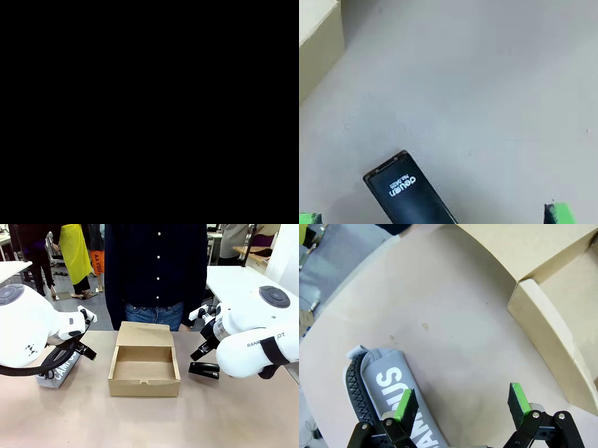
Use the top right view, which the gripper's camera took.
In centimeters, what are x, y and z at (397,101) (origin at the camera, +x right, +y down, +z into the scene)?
(-3.2, -0.7, 26.1)

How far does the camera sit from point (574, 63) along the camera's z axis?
0.949 ft

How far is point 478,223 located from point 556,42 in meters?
0.14

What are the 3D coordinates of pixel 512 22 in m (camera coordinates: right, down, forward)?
(0.046, -0.063, 0.283)

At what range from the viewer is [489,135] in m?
0.27

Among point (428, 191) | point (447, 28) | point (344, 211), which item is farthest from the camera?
point (447, 28)

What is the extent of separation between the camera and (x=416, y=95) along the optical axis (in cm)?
26.3

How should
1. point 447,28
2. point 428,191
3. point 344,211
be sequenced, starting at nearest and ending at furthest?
1. point 428,191
2. point 344,211
3. point 447,28

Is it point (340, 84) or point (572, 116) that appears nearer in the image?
point (340, 84)

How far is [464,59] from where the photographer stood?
0.27 m

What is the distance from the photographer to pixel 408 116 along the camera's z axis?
0.855 ft

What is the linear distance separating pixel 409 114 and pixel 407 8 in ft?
0.24

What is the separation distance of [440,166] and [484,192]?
0.112 ft

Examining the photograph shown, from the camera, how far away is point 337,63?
0.839 ft

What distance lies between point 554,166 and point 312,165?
0.16m

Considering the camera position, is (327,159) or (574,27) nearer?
(327,159)

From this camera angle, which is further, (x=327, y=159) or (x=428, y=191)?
(x=327, y=159)

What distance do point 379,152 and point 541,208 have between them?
0.12 m

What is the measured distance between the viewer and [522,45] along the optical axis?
28.2 cm

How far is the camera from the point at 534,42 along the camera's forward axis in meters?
0.28

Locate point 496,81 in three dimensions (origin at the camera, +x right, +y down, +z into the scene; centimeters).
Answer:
(3.3, -2.1, 27.5)

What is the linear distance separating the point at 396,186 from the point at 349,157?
0.05m

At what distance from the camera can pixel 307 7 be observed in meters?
0.17
